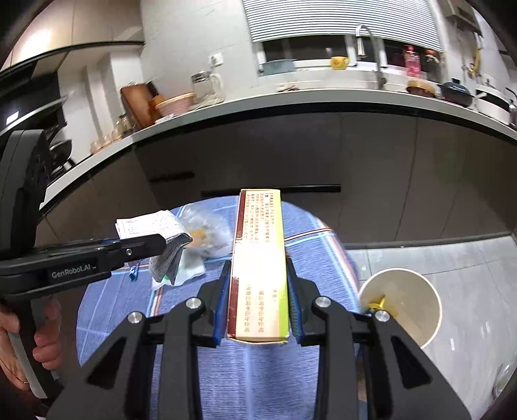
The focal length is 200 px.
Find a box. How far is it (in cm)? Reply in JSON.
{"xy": [257, 302], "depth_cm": 9.4}
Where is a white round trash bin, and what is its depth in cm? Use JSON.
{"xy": [412, 299], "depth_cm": 32.7}
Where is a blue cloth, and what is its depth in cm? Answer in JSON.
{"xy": [245, 381], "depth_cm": 16.8}
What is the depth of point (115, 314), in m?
0.258
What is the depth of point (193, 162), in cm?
88.6
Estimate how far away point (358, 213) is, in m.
0.854
